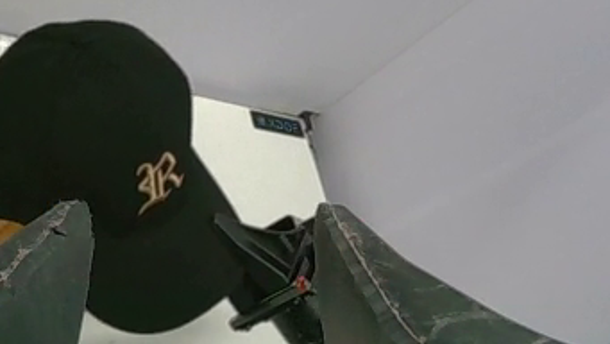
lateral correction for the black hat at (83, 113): Left by 9 centimetres
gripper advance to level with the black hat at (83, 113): 24 centimetres
